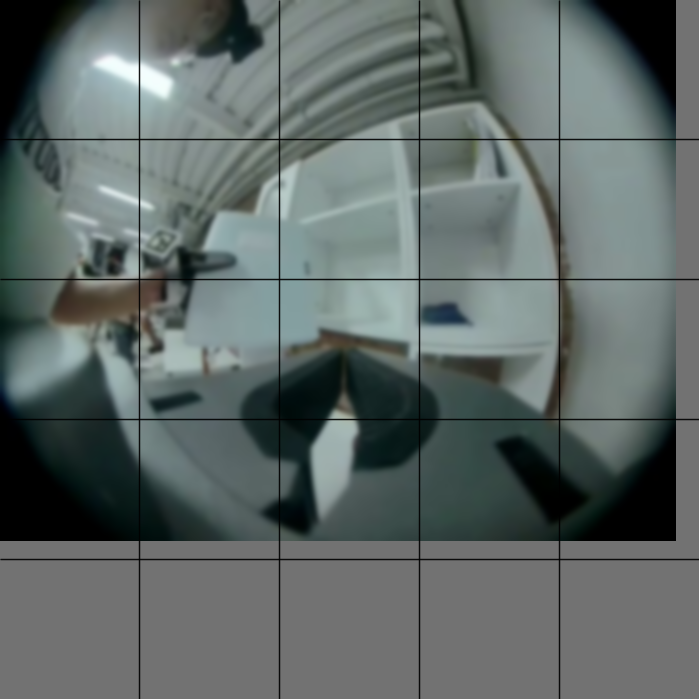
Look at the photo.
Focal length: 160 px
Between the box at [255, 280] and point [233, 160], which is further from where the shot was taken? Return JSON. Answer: {"estimate": "point [233, 160]"}
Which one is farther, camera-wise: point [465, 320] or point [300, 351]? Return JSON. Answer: {"estimate": "point [300, 351]"}
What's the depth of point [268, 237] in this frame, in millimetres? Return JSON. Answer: {"estimate_mm": 357}
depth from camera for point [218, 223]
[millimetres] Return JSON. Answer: {"estimate_mm": 320}
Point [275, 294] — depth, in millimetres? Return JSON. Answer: {"estimate_mm": 305}
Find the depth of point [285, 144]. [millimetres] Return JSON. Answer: {"estimate_mm": 1186}
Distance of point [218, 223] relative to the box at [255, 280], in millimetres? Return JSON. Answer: {"estimate_mm": 182}
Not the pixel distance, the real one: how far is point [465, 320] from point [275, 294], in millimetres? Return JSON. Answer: {"estimate_mm": 419}
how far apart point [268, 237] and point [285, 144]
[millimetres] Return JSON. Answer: {"estimate_mm": 1379}
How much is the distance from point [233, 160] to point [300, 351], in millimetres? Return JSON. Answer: {"estimate_mm": 1763}
